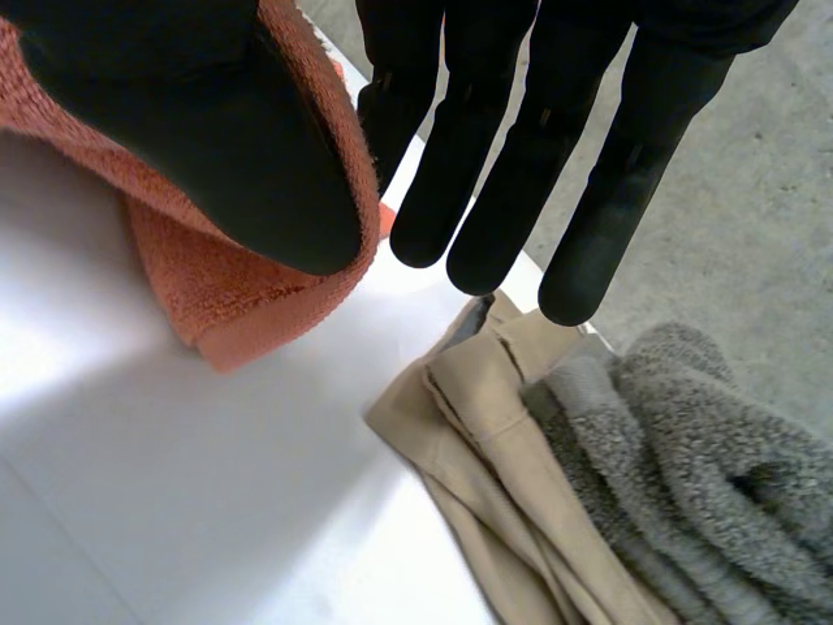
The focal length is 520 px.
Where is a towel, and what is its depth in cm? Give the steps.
Position in the image: (721, 482)
Opposite edges: (642, 541), (776, 414)
Span in the image = √((776 - 642)² + (541 - 414)²) = 185 px
Real span ≈ 6.1 cm
Distance from the camera = focal length · real span / span in the image = 520 · 6.1 / 185 = 17.1 cm
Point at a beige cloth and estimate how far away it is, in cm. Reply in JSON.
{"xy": [452, 413], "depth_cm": 21.0}
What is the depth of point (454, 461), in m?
0.210
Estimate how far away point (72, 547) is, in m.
0.124
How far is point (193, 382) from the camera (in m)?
0.178
